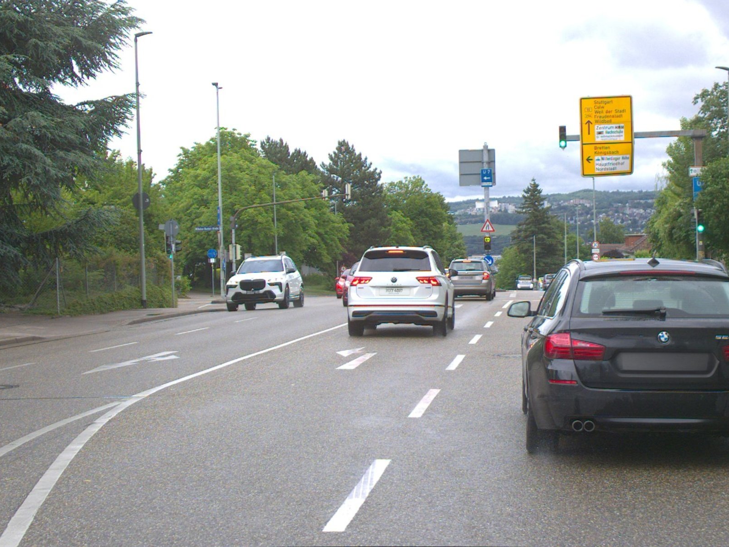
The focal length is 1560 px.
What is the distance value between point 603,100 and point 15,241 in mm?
25319

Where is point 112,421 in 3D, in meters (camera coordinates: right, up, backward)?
(-2.29, -1.34, -14.23)

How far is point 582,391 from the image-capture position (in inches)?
405

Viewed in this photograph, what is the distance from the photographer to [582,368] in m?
10.4

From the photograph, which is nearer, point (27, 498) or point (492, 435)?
point (27, 498)

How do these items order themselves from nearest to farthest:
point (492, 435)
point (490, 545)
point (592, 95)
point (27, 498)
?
point (490, 545), point (27, 498), point (492, 435), point (592, 95)

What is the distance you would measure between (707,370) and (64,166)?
107 ft

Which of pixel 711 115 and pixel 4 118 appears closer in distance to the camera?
pixel 4 118

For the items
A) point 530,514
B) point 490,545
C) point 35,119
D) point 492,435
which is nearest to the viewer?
point 490,545

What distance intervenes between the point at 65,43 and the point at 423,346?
18848 mm

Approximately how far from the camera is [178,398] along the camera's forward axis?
16.8 metres

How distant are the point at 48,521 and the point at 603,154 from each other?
5106cm

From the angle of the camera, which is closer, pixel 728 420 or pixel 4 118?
pixel 728 420

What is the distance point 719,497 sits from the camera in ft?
32.2

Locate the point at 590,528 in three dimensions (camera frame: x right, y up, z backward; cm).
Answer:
(126, -140, -866)

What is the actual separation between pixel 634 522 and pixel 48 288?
134 ft

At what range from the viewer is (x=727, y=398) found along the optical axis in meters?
10.2

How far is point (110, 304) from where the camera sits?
45.8 meters

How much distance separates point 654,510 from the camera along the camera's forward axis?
930 centimetres

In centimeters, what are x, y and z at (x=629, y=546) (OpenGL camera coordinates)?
(139, -142, -818)

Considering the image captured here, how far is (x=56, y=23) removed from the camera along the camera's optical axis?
41392mm

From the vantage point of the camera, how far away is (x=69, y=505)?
9.53 metres

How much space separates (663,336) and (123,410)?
6.90m
